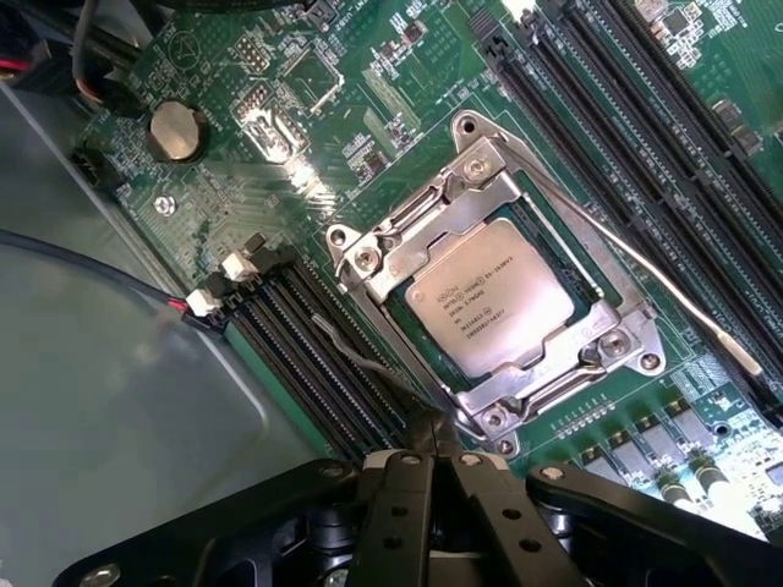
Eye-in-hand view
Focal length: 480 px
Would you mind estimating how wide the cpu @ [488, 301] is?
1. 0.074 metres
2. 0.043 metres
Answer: 2.
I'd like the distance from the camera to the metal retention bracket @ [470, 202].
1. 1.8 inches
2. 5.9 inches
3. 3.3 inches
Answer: 2.
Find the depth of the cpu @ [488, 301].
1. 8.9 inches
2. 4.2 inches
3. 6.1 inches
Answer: 3.
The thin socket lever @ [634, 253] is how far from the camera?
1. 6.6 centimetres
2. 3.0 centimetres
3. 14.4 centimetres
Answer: 3.
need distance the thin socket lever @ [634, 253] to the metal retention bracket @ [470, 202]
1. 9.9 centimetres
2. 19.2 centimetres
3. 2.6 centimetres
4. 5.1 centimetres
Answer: 4.
